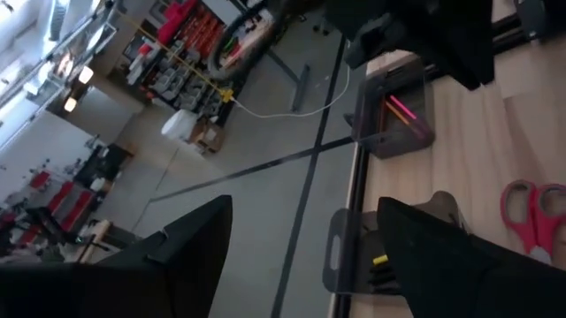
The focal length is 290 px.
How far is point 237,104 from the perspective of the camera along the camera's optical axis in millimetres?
4305

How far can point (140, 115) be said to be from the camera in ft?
17.635

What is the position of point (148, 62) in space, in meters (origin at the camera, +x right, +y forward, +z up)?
(-1.805, 3.757, 1.314)

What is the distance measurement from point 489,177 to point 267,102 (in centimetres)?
329.0

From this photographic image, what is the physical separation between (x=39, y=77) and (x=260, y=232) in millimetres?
5318

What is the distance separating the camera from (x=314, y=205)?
1.949 metres

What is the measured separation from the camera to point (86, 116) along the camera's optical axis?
5.071m

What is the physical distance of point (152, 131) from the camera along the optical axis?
17.606 feet

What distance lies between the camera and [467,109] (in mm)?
516

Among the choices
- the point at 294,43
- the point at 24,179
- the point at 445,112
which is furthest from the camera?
the point at 24,179

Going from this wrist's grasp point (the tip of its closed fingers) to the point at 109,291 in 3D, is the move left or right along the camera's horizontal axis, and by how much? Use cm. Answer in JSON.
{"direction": "left", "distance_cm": 3.5}

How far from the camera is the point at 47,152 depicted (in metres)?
4.950

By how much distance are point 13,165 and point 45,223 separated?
2.102 metres

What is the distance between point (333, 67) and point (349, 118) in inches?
94.60

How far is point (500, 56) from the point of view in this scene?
52.9cm

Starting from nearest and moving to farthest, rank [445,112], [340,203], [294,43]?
[445,112] → [340,203] → [294,43]

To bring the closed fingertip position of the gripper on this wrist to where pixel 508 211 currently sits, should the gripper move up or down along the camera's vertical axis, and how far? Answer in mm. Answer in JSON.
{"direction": "down", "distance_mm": 49}

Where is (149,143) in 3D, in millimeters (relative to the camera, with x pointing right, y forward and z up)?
(-2570, 5398, 343)

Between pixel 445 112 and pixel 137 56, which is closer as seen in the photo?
pixel 445 112

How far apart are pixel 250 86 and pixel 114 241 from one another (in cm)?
292.1

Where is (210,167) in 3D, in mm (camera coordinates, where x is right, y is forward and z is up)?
(-955, 3662, -73)

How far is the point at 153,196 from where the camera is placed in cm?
444.4

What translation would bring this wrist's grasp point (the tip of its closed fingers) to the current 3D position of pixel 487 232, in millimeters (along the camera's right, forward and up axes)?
(267, 277, -78)

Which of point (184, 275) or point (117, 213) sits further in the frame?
point (117, 213)

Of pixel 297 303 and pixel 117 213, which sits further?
pixel 117 213

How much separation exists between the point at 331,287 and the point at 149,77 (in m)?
4.132

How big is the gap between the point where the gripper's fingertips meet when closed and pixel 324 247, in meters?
1.657
